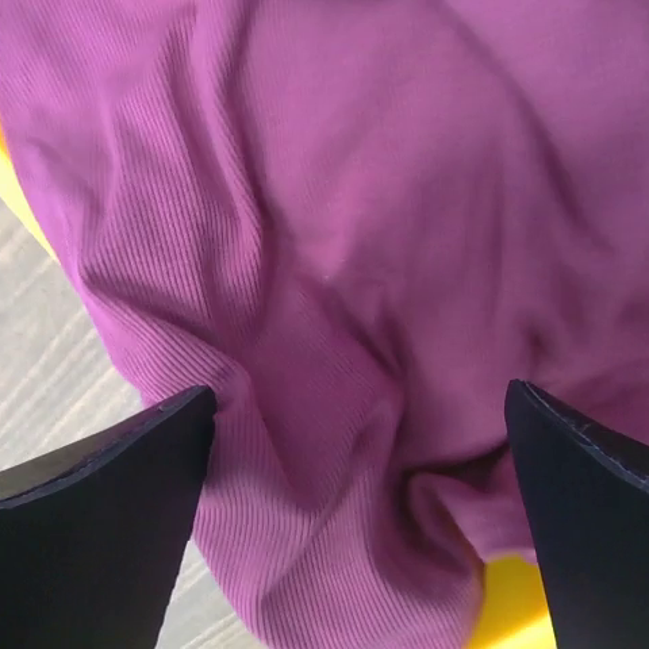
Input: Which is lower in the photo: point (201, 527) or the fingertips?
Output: point (201, 527)
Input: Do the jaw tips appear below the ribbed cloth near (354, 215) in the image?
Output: yep
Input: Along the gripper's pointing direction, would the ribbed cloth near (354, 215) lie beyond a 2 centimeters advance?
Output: yep
